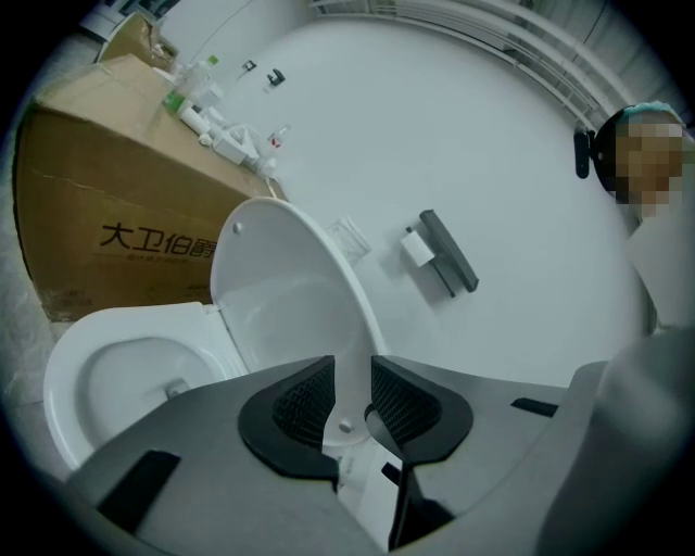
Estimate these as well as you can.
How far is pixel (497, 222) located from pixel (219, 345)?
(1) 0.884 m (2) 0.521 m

(1) 0.884 m

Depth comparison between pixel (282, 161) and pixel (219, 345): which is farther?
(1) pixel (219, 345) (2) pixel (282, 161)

(2) pixel (282, 161)

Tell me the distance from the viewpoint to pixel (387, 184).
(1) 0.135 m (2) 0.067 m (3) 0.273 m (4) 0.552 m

(4) 0.552 m

